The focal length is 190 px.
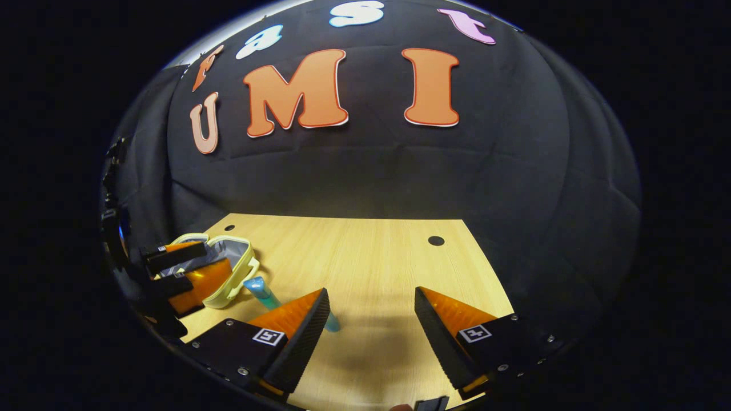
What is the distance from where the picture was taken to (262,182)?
64.0 cm

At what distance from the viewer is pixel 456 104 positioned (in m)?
0.422

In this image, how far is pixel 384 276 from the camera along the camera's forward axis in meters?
0.445

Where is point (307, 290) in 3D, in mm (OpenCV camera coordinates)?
(-147, 225, 406)

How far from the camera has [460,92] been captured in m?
0.393

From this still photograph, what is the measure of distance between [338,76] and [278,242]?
0.642 meters

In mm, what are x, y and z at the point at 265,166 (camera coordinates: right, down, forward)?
(-375, -187, 593)

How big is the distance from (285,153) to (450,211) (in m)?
0.642

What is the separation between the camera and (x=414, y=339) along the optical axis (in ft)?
0.886

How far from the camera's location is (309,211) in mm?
712

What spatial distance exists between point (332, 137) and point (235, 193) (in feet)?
1.783

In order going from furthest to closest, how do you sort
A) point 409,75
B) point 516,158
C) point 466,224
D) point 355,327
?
point 466,224, point 516,158, point 409,75, point 355,327

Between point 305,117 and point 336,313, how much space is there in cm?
60.7

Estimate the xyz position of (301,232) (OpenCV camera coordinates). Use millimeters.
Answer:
(-237, 90, 643)

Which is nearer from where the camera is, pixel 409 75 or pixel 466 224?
pixel 409 75

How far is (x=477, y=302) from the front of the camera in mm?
326

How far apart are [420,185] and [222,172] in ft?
2.699

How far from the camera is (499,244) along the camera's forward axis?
26.78 inches

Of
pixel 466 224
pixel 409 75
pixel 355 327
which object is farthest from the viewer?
pixel 466 224

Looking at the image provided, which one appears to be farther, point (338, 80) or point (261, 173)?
point (261, 173)

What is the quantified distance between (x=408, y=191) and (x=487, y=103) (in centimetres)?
46.0

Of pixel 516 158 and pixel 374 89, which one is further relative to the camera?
pixel 516 158

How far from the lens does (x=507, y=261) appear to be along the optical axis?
25.50 inches
